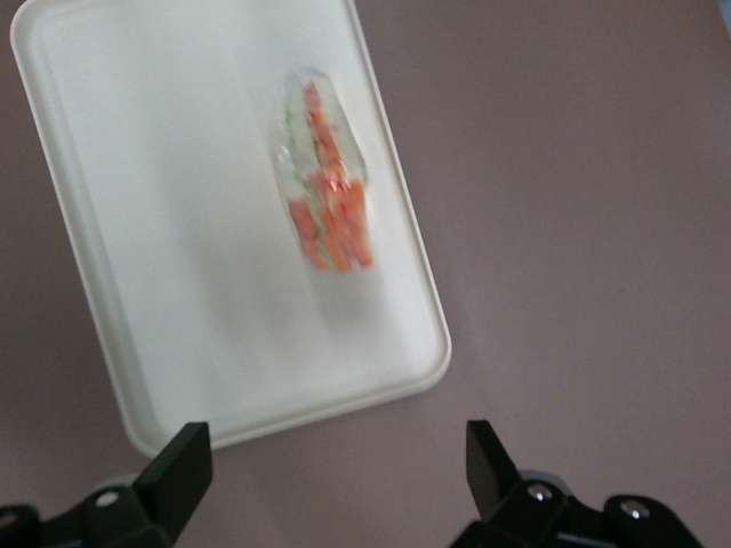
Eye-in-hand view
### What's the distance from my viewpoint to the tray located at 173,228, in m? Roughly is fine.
0.36 meters.

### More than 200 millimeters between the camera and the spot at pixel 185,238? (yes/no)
Yes.

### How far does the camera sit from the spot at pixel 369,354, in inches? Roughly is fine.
14 inches.

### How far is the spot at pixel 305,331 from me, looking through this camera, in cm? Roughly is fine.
36 centimeters.

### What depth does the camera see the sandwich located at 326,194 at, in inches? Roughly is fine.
13 inches.

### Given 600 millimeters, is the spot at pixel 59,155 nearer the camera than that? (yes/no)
Yes.

